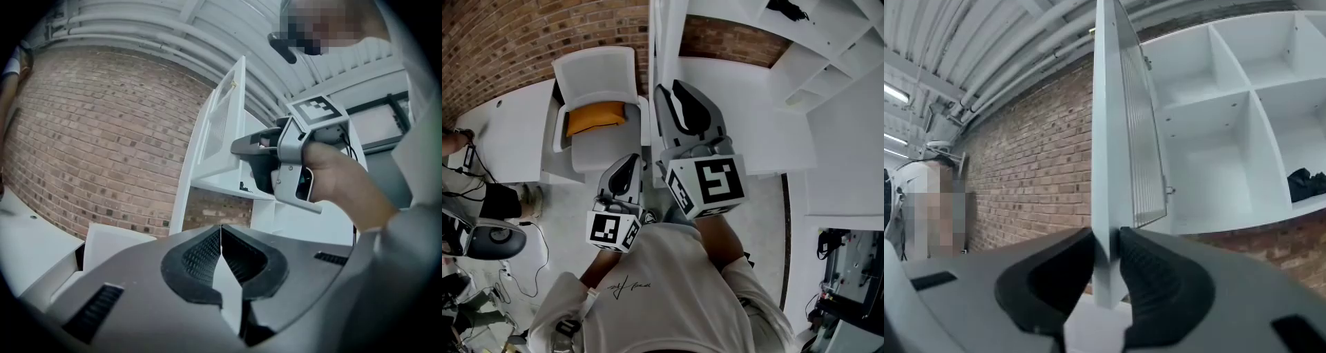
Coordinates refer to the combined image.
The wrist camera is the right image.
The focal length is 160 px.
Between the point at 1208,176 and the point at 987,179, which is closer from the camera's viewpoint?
the point at 1208,176

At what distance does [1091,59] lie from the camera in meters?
1.065

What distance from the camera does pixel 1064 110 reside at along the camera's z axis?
1082mm

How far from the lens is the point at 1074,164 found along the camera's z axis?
3.062 ft

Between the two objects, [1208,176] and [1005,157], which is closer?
[1208,176]

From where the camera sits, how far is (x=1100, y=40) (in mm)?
127

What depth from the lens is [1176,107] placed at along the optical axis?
1.261ft

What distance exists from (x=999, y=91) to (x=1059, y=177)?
1.382 meters

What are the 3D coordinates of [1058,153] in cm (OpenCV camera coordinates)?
(-30.5, -14.8, 101.6)

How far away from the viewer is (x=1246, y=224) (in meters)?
0.265

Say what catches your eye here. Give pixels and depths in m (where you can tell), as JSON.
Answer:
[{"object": "person", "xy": [922, 211]}, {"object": "white cabinet door", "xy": [1106, 116], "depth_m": 0.118}]

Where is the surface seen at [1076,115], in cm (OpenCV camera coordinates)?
(-19.2, -40.6, 100.4)

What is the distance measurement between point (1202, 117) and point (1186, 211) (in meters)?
0.325

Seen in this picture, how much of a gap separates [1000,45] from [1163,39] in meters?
1.815

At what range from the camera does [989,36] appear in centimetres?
106.5

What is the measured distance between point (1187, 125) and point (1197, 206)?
28.8cm

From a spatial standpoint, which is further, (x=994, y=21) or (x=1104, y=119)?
(x=994, y=21)

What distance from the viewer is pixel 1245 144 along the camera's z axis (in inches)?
16.21
